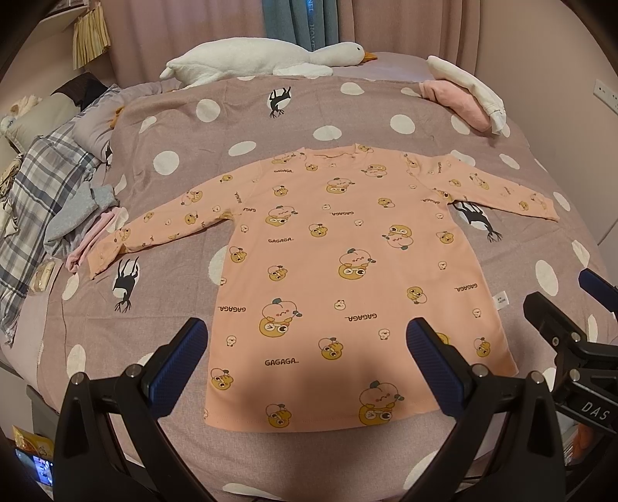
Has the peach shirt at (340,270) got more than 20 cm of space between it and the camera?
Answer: Yes
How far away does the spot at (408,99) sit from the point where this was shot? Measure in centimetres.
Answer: Approx. 51.7 cm
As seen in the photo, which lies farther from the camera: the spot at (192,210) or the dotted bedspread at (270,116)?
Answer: The dotted bedspread at (270,116)
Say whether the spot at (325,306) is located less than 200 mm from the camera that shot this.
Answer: No
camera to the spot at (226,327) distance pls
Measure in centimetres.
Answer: Approx. 25.3 cm
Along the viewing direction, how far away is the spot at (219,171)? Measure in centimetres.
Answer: Approx. 45.1 cm
